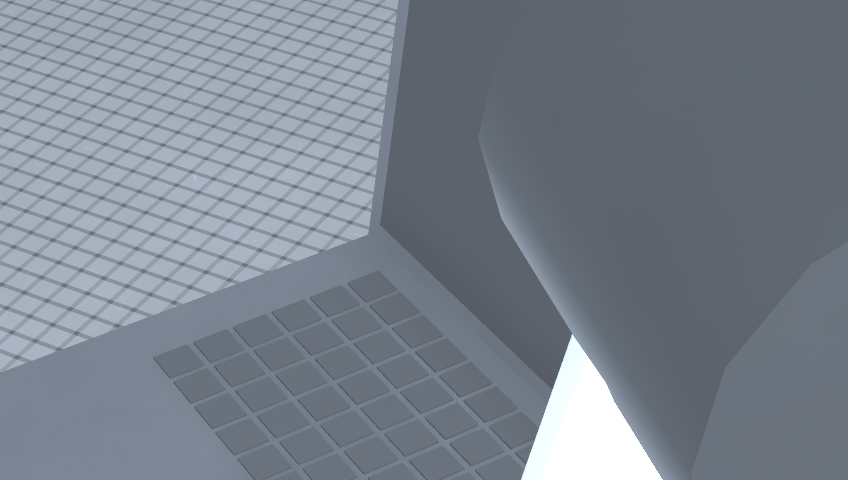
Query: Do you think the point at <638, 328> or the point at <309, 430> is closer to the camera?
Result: the point at <638, 328>
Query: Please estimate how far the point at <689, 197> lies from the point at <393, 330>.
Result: about 57.8 cm
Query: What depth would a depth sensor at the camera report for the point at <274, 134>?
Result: about 109.9 cm
